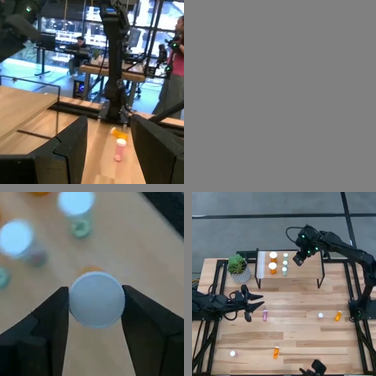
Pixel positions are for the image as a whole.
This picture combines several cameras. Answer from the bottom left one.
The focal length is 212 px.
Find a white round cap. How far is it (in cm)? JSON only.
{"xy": [97, 300], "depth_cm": 9.6}
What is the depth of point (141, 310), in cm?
7.7
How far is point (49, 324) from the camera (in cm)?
6.7
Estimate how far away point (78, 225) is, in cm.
20.8
